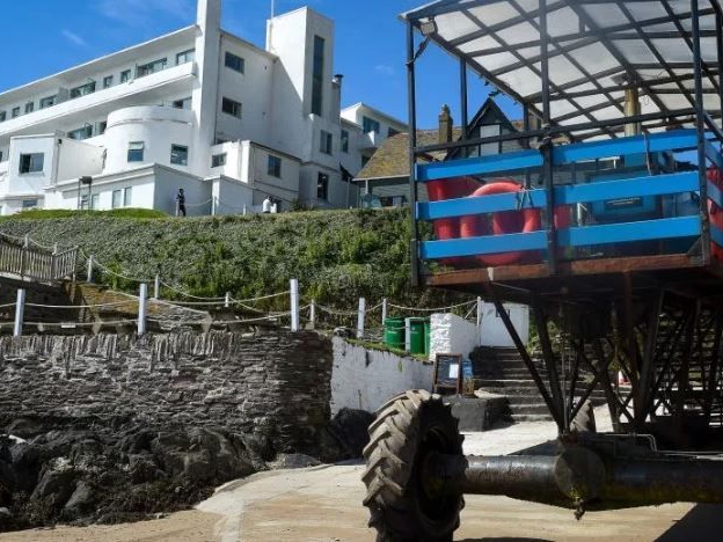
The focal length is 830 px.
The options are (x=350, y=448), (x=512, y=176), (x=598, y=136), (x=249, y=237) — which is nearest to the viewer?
(x=512, y=176)

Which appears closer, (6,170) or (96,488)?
(96,488)

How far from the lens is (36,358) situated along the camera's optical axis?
16453 millimetres

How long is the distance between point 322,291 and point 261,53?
25533mm

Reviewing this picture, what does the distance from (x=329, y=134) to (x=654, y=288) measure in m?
45.2

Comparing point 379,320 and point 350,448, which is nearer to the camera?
point 350,448

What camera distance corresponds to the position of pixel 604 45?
738 centimetres

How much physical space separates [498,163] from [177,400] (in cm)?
1017

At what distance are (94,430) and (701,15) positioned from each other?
1150cm

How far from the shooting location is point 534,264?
5665 millimetres

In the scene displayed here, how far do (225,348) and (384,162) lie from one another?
3151 centimetres

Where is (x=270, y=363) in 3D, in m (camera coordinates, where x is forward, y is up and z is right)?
(13.94, -1.54, -1.52)

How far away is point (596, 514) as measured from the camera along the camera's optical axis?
8260mm

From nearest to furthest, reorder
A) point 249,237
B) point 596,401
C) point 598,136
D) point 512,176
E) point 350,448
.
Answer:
point 512,176, point 598,136, point 350,448, point 596,401, point 249,237

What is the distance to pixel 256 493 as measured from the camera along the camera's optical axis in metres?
10.7

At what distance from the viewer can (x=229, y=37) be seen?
48947 millimetres

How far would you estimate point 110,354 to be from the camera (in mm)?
15548

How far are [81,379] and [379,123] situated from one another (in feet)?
146

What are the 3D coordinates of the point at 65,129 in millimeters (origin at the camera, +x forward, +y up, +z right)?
(56038, 9449, -19692)

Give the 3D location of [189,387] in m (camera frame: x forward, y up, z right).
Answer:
(14.59, -2.03, -2.99)

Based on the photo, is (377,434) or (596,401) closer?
(377,434)

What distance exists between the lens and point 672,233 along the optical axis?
5.13m

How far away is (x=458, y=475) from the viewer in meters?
5.82
